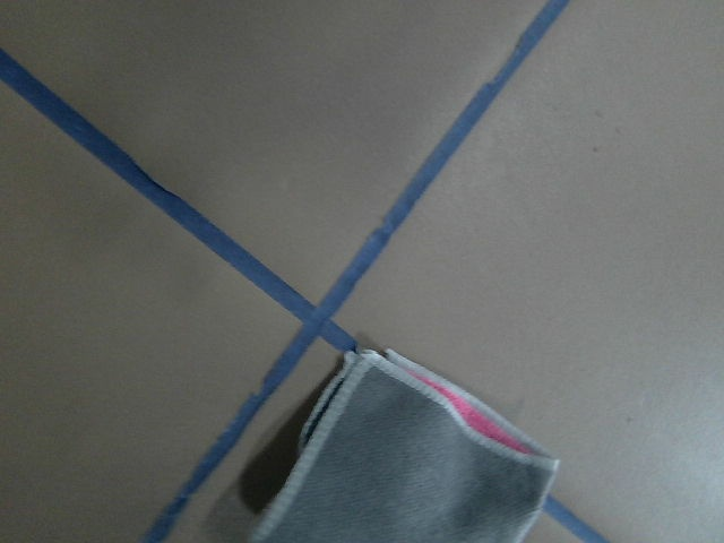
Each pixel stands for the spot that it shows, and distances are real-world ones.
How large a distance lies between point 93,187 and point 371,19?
0.16 meters

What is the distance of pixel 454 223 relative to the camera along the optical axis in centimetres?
29.5

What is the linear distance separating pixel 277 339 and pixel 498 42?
20.7cm

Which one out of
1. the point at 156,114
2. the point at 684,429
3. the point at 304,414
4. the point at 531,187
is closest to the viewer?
the point at 156,114

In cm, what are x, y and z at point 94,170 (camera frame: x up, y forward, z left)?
(4.7, 23.5, 12.0)

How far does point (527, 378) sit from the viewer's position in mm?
316

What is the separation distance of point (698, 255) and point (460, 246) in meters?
0.18

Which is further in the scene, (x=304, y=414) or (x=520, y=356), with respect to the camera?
(x=520, y=356)

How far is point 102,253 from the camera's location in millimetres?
237

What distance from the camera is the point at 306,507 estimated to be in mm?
269

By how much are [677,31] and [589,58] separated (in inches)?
2.97

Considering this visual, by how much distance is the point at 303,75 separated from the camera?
26.4cm

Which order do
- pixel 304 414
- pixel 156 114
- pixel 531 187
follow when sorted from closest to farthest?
pixel 156 114 → pixel 304 414 → pixel 531 187

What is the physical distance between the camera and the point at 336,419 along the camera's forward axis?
274 millimetres

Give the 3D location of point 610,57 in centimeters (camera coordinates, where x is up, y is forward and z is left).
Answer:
(13.5, 32.5, -15.3)

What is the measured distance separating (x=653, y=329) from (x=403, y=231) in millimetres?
189

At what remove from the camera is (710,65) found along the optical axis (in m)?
0.35

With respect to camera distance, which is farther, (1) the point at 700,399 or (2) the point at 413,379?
(1) the point at 700,399

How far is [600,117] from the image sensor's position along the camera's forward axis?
324mm

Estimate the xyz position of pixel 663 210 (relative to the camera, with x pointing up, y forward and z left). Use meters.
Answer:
(0.042, 0.344, -0.197)

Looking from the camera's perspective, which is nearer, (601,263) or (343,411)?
(343,411)

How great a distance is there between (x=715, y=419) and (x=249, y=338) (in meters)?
0.33

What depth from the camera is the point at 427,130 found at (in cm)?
28.7
